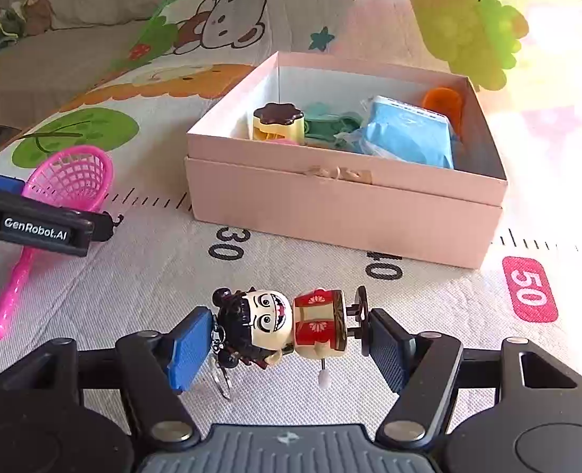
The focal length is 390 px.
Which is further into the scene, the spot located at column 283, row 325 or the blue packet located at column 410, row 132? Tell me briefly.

the blue packet

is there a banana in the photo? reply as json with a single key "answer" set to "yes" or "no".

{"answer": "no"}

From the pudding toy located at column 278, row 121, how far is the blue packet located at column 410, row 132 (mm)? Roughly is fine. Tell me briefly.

I'd say 108 millimeters.

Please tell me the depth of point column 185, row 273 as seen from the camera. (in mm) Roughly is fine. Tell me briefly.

I'd say 239 millimeters.

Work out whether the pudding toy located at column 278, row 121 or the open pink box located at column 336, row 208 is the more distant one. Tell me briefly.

The pudding toy sits farther back.

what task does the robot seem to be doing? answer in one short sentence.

it seems to be picking up or moving a small shiny red, black and gold toy with its gripper.

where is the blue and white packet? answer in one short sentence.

it's inside the open pink box.

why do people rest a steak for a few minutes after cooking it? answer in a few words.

so it keeps more of its juices

